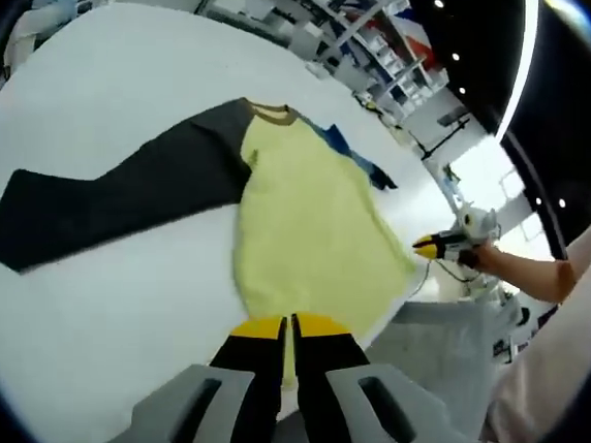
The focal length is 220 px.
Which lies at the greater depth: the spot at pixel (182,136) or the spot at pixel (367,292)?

The farther one is the spot at pixel (367,292).

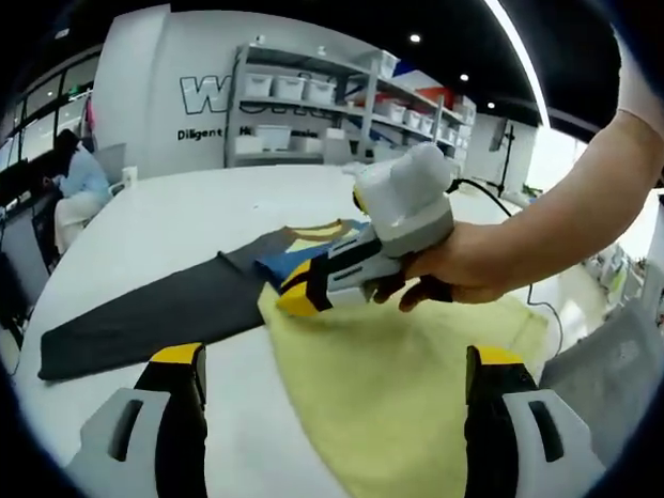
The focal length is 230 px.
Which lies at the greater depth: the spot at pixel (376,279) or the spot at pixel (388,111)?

The farther one is the spot at pixel (388,111).

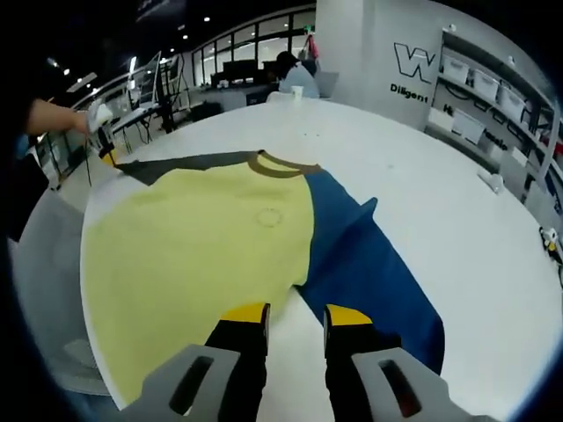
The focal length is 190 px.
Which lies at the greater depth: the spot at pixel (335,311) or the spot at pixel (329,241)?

The farther one is the spot at pixel (329,241).

